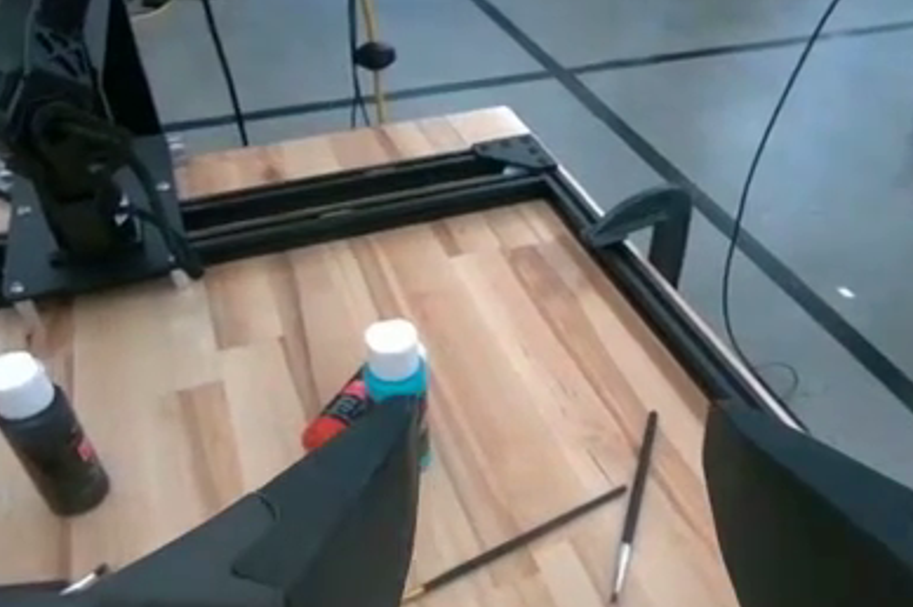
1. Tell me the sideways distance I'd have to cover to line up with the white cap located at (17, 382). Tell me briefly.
From here, 24.5 cm left.
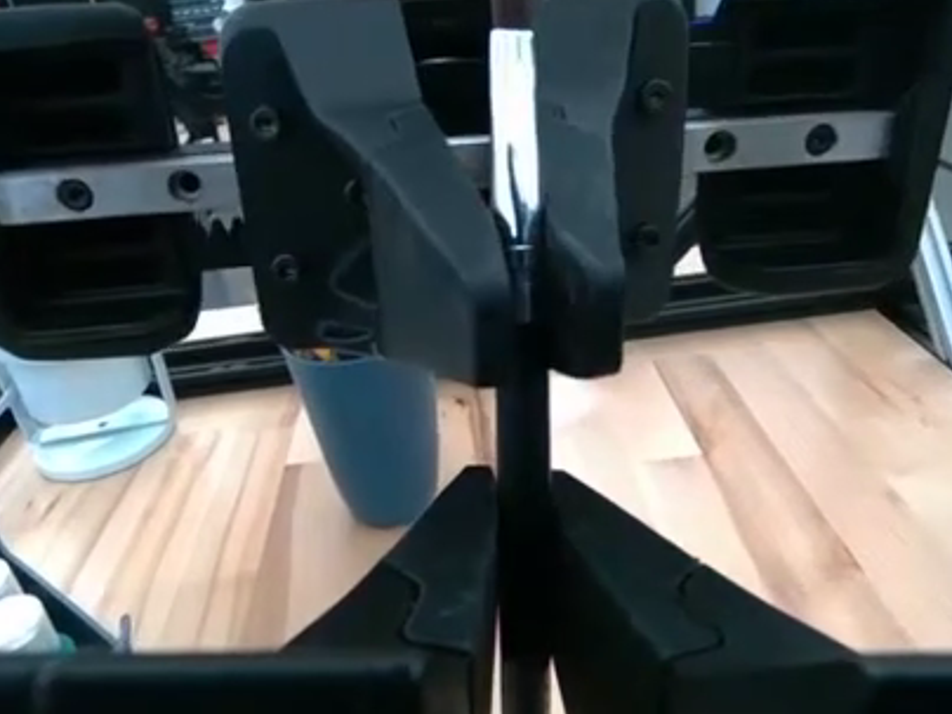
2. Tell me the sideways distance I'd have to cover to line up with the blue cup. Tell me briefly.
From here, 5.5 cm left.
